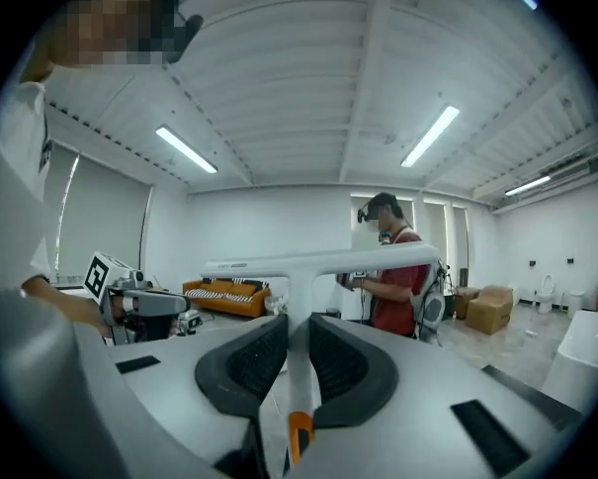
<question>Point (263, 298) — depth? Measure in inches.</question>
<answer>105.9 in</answer>
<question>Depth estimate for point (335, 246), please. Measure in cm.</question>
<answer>299.6 cm</answer>
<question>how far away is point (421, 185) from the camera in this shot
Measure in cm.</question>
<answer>267.5 cm</answer>
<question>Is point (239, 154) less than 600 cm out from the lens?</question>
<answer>yes</answer>
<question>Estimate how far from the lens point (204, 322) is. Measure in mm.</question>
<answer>2137 mm</answer>
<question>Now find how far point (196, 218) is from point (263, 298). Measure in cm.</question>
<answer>268.8 cm</answer>
